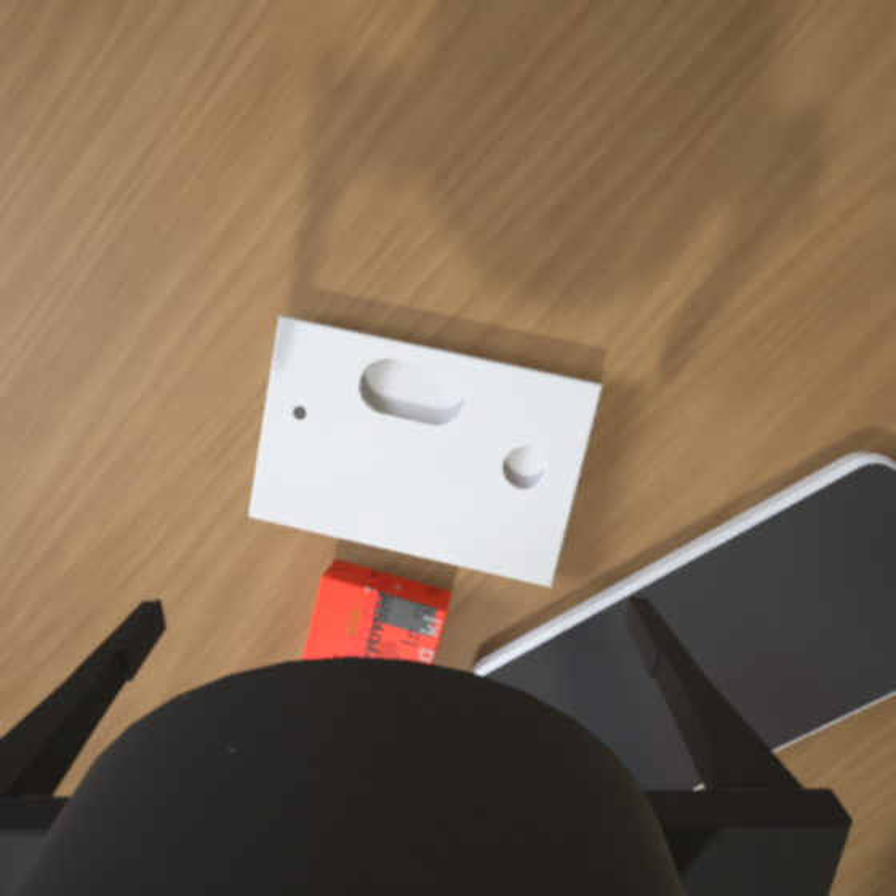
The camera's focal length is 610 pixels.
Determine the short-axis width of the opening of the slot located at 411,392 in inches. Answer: About 0.7 inches.
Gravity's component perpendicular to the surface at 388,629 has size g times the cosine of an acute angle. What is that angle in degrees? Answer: About 0 degrees.
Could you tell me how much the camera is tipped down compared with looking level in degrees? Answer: About 79 degrees.
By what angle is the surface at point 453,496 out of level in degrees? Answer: About 0 degrees.
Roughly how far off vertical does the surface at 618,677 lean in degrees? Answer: About 90 degrees.
